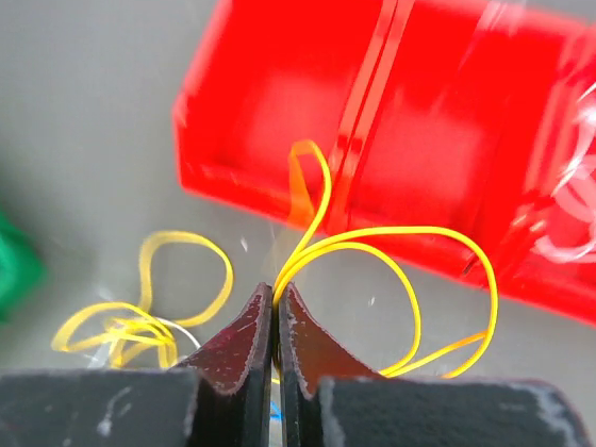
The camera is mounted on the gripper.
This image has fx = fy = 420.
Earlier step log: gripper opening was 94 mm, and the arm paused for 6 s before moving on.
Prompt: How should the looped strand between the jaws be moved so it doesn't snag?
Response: Lift it slowly, keeping loops clear

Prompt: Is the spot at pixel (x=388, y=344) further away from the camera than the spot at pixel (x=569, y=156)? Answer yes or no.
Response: yes

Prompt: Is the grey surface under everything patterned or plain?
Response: It looks plain grey, with no bold pattern.

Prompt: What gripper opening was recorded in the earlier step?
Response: 94 mm

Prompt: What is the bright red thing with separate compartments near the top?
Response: A divided plastic bin

